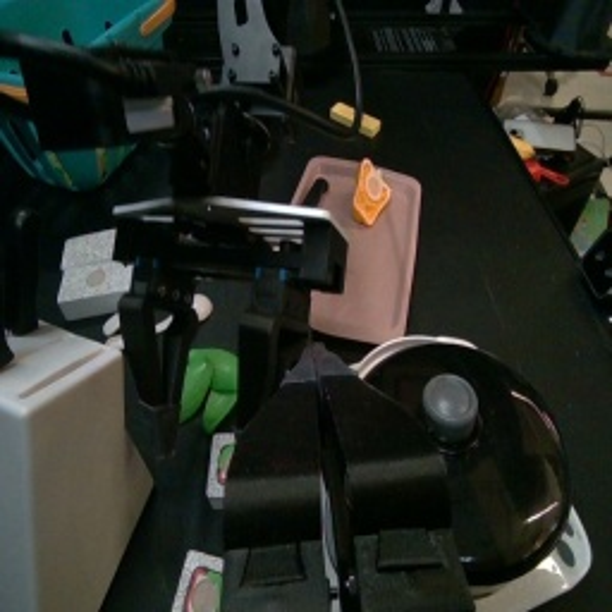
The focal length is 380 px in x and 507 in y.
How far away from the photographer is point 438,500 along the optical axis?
2.79 inches

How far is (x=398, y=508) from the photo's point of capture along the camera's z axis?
7.0cm

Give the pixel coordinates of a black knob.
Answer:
(448, 414)
